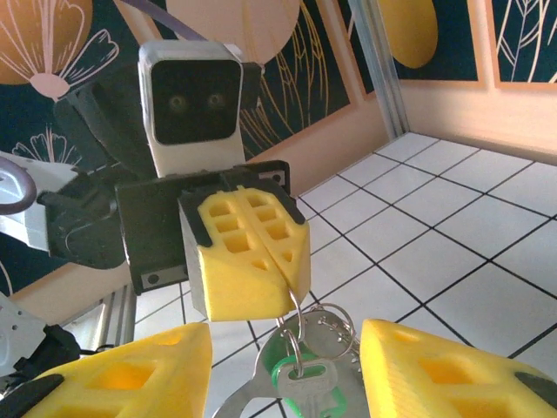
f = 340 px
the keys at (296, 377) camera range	13.3 centimetres
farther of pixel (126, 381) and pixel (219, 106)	pixel (219, 106)
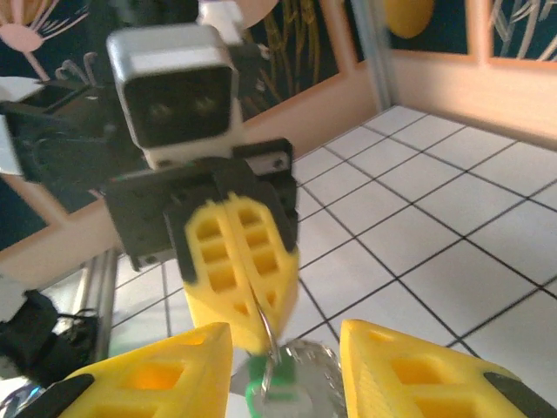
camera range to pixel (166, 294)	56.3 centimetres
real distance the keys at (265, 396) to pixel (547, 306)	32.9 centimetres
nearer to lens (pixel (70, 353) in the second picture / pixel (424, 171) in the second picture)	pixel (70, 353) in the second picture
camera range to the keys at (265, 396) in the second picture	13.2 centimetres
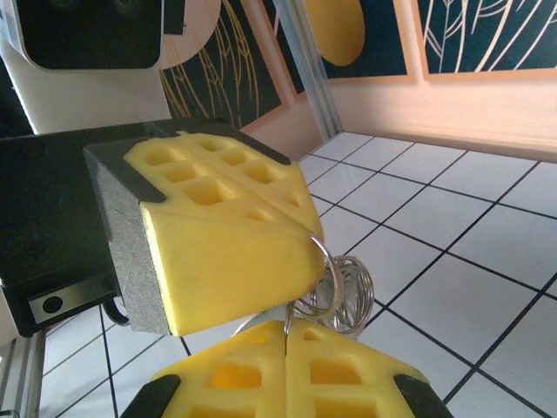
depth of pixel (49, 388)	47.1 centimetres
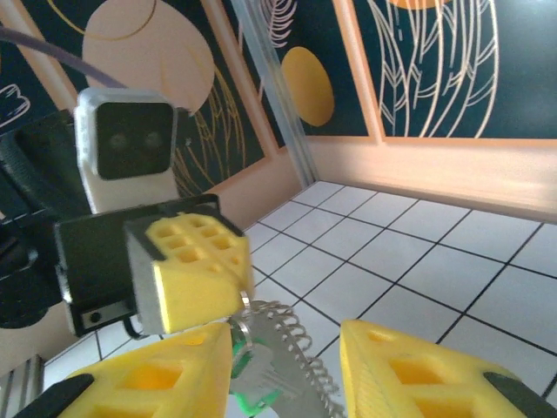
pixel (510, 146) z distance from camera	48.3 centimetres
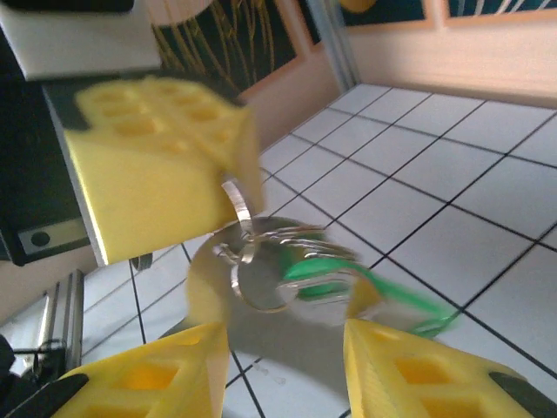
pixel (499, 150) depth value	42.8 centimetres
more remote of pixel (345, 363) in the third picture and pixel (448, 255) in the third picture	pixel (448, 255) in the third picture
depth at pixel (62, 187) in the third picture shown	10.6 centimetres
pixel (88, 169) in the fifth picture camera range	7.7 centimetres
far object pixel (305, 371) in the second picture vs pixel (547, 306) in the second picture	pixel (547, 306) in the second picture
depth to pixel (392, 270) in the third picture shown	40.3 centimetres
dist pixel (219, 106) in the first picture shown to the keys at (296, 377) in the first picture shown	12.5 centimetres
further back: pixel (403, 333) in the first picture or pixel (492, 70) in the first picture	pixel (492, 70) in the first picture
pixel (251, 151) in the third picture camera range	10.9 centimetres
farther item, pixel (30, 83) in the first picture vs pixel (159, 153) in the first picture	pixel (30, 83) in the first picture
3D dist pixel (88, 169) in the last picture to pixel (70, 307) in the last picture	64.0 centimetres
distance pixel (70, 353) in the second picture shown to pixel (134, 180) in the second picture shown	44.5 centimetres
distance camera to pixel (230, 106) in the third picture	69.6 centimetres
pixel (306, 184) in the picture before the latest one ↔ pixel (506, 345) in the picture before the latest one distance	63.4 centimetres
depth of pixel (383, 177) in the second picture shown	58.8 centimetres
